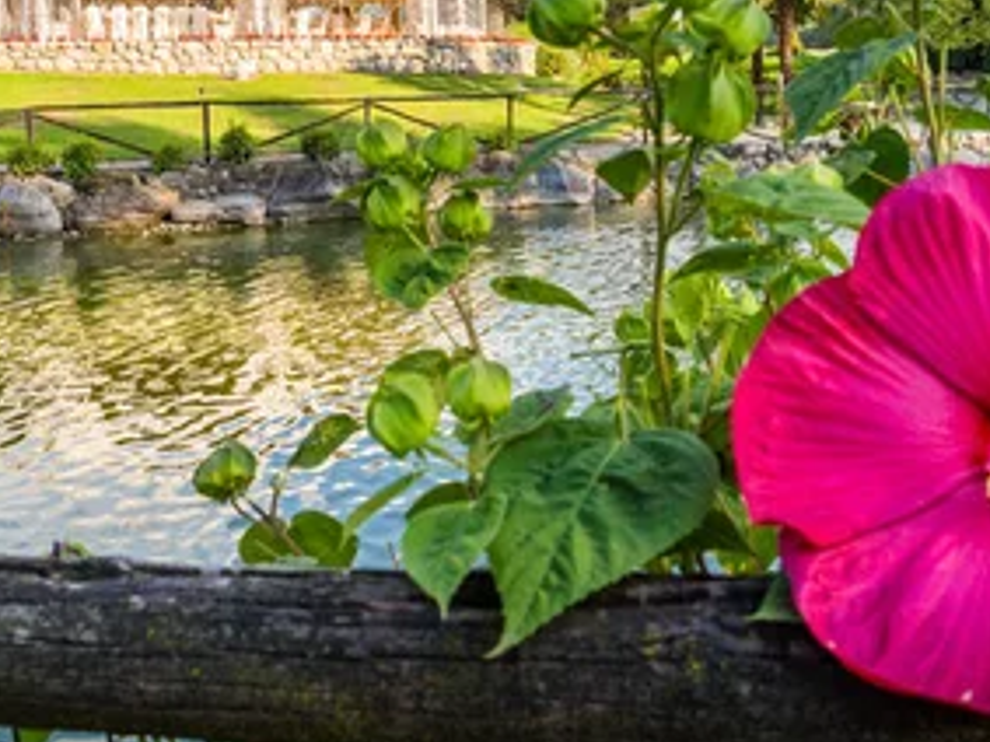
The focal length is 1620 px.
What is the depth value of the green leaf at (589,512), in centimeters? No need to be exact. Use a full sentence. The camera sees the green leaf at (589,512) at a depth of 58 cm.
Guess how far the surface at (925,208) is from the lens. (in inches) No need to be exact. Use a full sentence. Measured from the camera, the surface at (925,208) is 22 in away.
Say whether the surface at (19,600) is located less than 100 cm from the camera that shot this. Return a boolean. true
